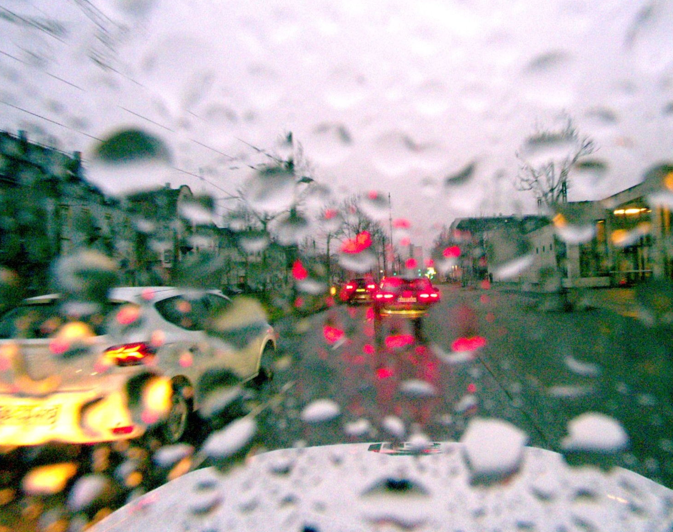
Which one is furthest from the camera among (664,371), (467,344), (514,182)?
(514,182)

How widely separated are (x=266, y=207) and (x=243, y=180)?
1354mm

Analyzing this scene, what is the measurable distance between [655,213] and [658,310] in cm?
1151

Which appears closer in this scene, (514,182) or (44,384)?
(44,384)

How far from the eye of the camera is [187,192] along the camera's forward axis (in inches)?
3075

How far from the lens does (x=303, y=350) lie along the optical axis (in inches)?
391

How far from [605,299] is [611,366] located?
1309 centimetres

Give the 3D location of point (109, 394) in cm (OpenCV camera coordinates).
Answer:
(-164, 94, 354)

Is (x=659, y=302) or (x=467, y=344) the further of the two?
(x=659, y=302)

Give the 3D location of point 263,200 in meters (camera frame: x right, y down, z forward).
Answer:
(-2.92, -2.70, 19.28)

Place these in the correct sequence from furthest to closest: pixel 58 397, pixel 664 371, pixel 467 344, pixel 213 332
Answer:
pixel 467 344 → pixel 664 371 → pixel 213 332 → pixel 58 397

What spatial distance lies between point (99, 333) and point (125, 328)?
22 centimetres

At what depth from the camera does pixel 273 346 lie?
21.4ft

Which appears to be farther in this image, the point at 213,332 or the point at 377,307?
the point at 377,307

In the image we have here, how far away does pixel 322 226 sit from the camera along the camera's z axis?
31.6m

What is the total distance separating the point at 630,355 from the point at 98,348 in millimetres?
7238

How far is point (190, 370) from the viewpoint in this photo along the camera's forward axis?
4489 mm

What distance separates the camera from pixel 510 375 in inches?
248

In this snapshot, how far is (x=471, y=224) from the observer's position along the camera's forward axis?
41.4 metres

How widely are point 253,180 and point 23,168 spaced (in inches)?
425

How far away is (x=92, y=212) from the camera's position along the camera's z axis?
5693 centimetres

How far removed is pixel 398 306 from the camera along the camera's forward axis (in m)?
11.4

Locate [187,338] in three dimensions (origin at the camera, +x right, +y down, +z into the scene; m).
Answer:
(-1.41, 0.69, 4.55)
